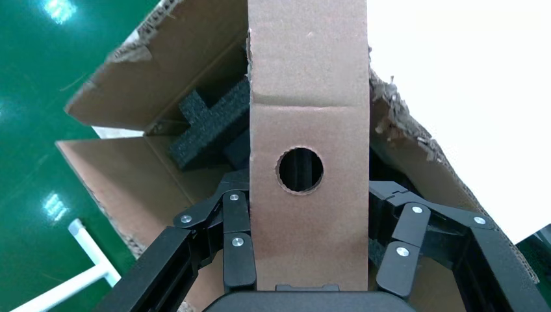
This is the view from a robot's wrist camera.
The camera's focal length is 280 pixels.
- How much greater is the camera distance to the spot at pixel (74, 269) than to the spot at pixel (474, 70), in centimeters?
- About 88.7 cm
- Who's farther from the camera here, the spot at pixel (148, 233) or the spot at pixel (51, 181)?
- The spot at pixel (51, 181)
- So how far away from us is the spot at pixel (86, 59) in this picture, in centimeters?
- About 120.5 cm
